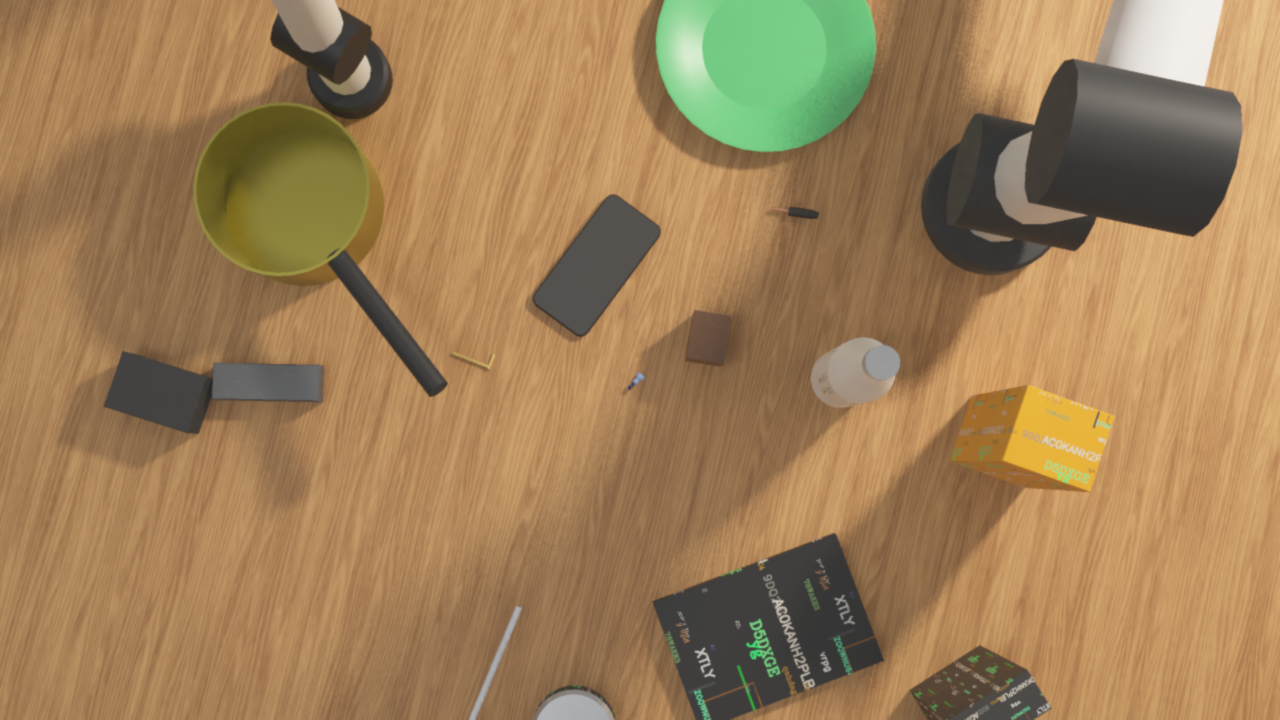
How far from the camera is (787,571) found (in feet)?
4.492

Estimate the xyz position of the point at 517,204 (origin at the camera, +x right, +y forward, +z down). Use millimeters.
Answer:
(-127, 1408, -161)

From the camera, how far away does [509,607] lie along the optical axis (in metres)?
1.377

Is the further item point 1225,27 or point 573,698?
point 1225,27

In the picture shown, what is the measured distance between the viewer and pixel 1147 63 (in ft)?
3.290

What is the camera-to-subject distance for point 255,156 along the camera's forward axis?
1404mm

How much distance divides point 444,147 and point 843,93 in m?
0.418

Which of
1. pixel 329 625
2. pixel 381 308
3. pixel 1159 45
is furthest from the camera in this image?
pixel 329 625

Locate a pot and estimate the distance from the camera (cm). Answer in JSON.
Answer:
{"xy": [300, 210], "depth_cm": 140.1}

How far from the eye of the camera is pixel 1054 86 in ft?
3.346

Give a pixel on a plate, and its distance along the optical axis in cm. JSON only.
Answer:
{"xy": [766, 66], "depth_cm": 141.8}

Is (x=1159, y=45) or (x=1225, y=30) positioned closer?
(x=1159, y=45)

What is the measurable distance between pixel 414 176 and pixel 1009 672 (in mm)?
763

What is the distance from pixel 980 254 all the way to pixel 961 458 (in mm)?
208

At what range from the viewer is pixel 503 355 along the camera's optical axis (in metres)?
1.396

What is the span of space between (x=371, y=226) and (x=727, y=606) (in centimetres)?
52.2

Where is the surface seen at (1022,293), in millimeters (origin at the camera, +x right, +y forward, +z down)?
(397, 1408, -69)

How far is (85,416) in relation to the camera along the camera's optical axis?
1.386 m

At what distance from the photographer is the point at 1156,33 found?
102.5 cm
